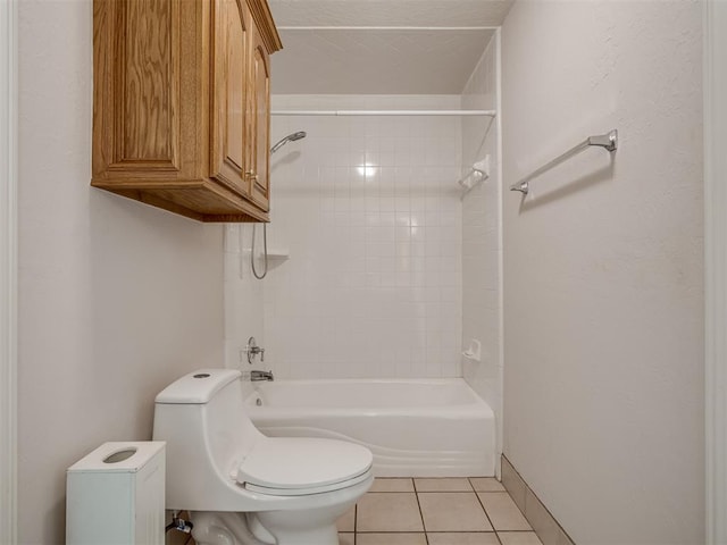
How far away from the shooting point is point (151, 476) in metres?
1.14

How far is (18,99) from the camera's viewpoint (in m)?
0.96

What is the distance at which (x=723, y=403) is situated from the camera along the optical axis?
2.88 feet

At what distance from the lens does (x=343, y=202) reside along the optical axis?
3.26 meters

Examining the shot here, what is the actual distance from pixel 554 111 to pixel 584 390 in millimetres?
1016

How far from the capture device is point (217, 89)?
1.25m

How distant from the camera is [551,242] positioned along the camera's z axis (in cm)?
174

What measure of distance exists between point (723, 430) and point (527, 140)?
4.75 feet

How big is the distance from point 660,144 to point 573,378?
81cm

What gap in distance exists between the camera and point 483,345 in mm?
2684

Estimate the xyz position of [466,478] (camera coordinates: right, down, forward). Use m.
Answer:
(0.55, 1.09, 2.43)

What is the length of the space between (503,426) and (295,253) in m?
1.77

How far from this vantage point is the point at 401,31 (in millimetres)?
2420

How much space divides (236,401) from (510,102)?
6.15 feet

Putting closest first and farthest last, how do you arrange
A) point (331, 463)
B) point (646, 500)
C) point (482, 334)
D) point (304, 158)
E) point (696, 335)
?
point (696, 335)
point (646, 500)
point (331, 463)
point (482, 334)
point (304, 158)

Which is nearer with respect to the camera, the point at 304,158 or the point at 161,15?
the point at 161,15

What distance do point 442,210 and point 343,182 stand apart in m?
0.73

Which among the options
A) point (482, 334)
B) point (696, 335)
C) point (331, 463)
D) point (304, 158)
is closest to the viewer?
point (696, 335)

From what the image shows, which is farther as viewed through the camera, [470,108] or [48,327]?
[470,108]

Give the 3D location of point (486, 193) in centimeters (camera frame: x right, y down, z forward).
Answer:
(71, -45, 264)

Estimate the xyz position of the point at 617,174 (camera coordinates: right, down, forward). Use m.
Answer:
(0.72, -0.28, 1.30)

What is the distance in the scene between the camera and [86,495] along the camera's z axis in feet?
3.43

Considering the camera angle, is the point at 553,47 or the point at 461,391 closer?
the point at 553,47
